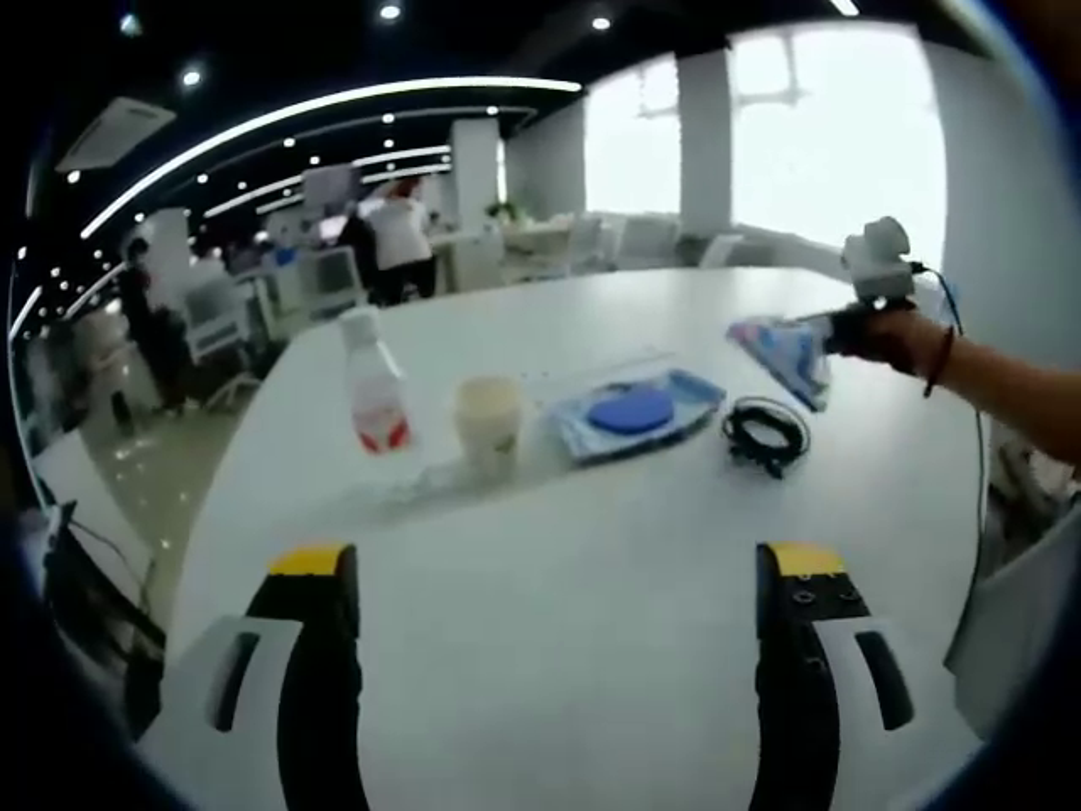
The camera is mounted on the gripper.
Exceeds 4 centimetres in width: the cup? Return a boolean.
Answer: True
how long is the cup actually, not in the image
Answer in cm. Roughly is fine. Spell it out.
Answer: Ten centimetres.
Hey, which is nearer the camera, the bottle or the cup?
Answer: The bottle.
